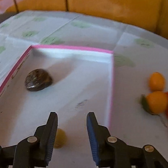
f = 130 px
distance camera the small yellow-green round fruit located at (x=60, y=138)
0.157 meters, roughly.
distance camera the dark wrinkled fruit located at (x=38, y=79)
0.211 meters, roughly.
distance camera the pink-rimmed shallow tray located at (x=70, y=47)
0.264 meters, roughly.
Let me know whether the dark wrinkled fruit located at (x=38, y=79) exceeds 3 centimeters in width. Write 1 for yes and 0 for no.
1
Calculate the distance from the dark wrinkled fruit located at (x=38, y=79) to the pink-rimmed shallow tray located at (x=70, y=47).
0.105 meters or so.
